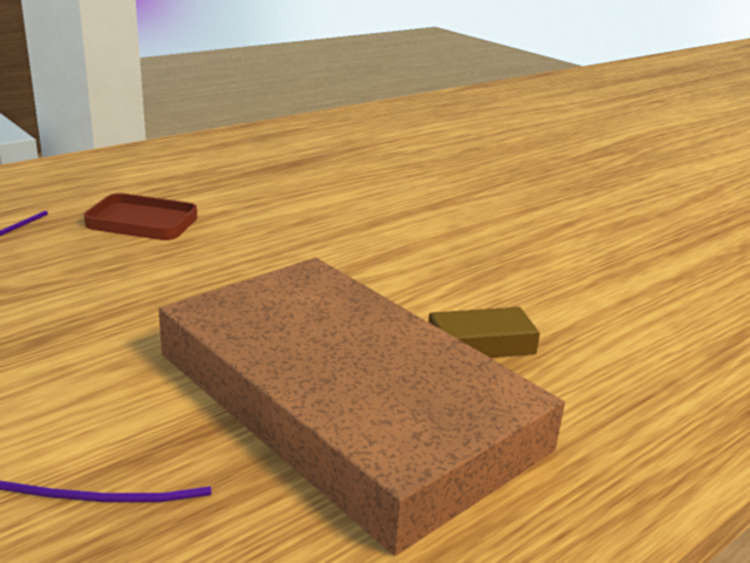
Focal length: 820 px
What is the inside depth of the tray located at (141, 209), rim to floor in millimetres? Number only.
8
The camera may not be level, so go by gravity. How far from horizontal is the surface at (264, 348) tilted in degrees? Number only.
0
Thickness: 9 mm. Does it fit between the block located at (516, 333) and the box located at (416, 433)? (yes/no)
Yes
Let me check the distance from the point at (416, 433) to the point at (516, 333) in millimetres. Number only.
146
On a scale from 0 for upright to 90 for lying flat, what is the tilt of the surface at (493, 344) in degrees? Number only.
0
